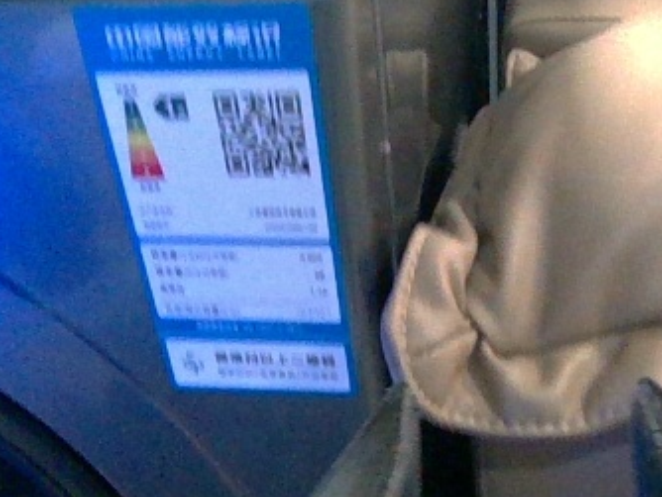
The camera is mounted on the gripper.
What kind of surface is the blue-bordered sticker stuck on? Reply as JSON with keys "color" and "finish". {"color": "dark grey", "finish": "smooth"}
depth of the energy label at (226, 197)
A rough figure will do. Around 0.24m.
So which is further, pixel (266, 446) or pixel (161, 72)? Pixel (266, 446).
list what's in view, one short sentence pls A blue and white energy label on a dark panel, a creased shiny tan item, and a greyish pointed piece at the bottom that may be part of the gripper.
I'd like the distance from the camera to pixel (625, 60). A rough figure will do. Around 0.27m.
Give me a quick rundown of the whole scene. A blue and white sticker with Chinese text, a QR code and a colored rating scale is on a dark, smooth panel at the left. To the right is a shiny beige or tan item with creases and a stitched-looking edge. The image is grainy and blurry, so the small print can't be read.
